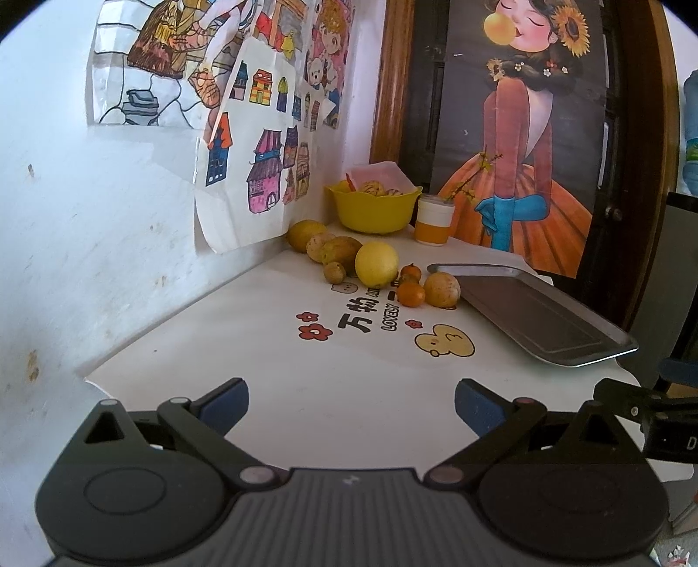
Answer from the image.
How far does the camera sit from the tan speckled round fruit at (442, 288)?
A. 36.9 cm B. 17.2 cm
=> A. 36.9 cm
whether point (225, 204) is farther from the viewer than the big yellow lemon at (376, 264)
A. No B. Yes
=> A. No
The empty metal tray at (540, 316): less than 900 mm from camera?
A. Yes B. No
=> A. Yes
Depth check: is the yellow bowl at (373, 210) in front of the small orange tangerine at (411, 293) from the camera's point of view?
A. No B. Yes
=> A. No
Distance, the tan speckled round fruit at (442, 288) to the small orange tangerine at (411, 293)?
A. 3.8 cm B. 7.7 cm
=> A. 3.8 cm
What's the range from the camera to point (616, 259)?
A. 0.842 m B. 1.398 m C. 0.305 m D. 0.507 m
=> A. 0.842 m
